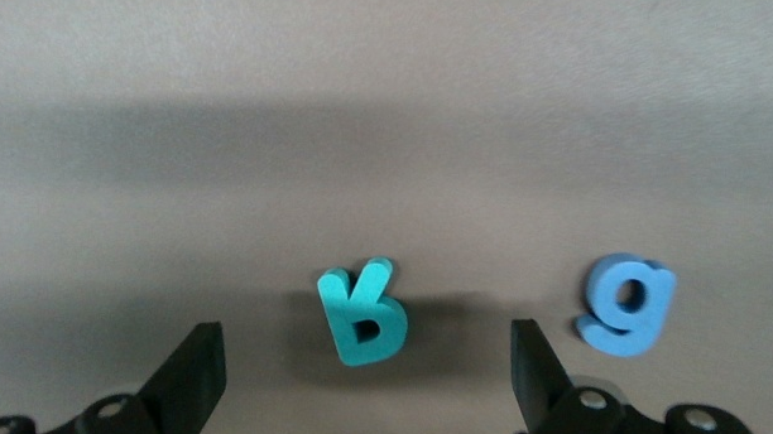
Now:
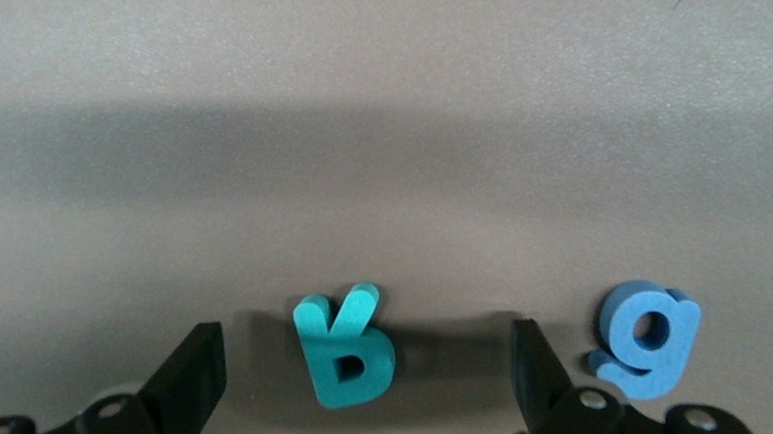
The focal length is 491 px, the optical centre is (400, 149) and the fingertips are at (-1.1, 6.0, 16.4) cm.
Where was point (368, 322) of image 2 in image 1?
[383, 291]
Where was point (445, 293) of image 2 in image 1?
[450, 265]
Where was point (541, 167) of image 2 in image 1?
[533, 153]
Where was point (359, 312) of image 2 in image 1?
[374, 282]
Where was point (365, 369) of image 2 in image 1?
[381, 331]
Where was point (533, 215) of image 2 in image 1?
[527, 196]
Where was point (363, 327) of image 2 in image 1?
[378, 295]
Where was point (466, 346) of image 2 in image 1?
[470, 311]
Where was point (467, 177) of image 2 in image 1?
[469, 163]
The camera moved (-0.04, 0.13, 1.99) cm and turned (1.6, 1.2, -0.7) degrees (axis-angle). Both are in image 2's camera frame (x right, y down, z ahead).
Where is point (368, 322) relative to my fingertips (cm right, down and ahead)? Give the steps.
Match in image 1: (383, 291)
Lens distortion: small
With the camera's turn undone = (383, 291) rotated by (-1.6, -1.2, 0.7) degrees = (371, 306)
Shift in y = 306 − 322 = -16 px
Pixels from centre = 306 − 149 = 157 px
Depth = (focal length × move down − pixels from centre × move ahead) ÷ shift = (491 × 0.13 − 157 × 1.99) ÷ (-16) = (63.83 − 312.43) ÷ (-16) = -248.6 ÷ (-16) = 15.5 cm
Right of the camera = (x − centre x) × depth ÷ focal length = (368 − 400) × 15.5 ÷ 491 = -1.0 cm
Down from the camera = (y − centre y) × depth ÷ focal length = (322 − 149) × 15.5 ÷ 491 = 5.5 cm
From the fingertips = (right, down, depth) − fingertips = (-1.0, 5.5, 15.5) − (-1.1, 6.0, 16.4) = (0.1, -0.5, -0.9) cm
Between the fingers? yes
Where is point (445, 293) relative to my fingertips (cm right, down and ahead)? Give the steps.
Match in image 1: (450, 265)
Lens distortion: small
With the camera's turn undone = (450, 265) rotated by (-1.6, -1.2, 0.7) degrees = (438, 280)
Shift in y = 280 − 293 = -13 px
Pixels from centre = 280 − 149 = 131 px
Depth = (focal length × move down − pixels from centre × move ahead) ÷ shift = (491 × 0.13 − 131 × 1.99) ÷ (-13) = (63.83 − 260.69) ÷ (-13) = -196.86 ÷ (-13) = 15.1 cm
Right of the camera = (x − centre x) × depth ÷ focal length = (445 − 400) × 15.1 ÷ 491 = 1.4 cm
Down from the camera = (y − centre y) × depth ÷ focal length = (293 − 149) × 15.1 ÷ 491 = 4.4 cm
From the fingertips = (right, down, depth) − fingertips = (1.4, 4.4, 15.1) − (-1.1, 6.0, 16.4) = (2.5, -1.6, -1.3) cm
Between the fingers? maybe
